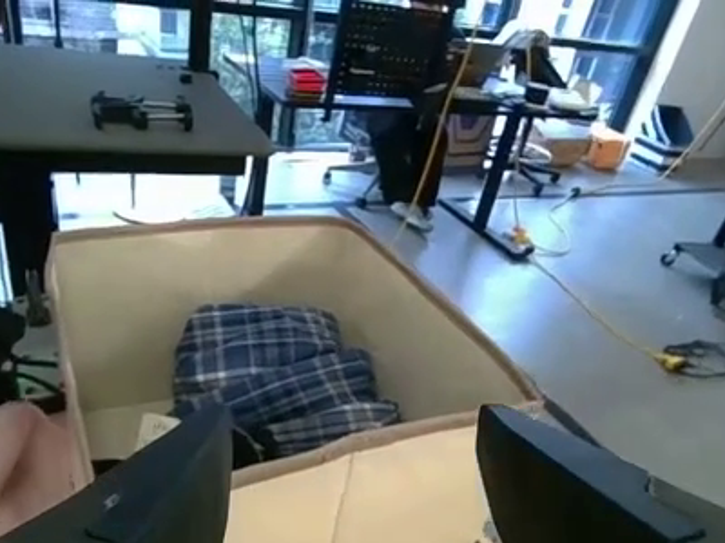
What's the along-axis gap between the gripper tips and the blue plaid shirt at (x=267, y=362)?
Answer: 37.4 centimetres
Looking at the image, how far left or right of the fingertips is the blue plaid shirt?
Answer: left by 5.2 centimetres
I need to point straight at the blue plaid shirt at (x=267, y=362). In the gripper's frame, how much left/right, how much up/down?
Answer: left by 5.2 centimetres, down by 15.4 centimetres
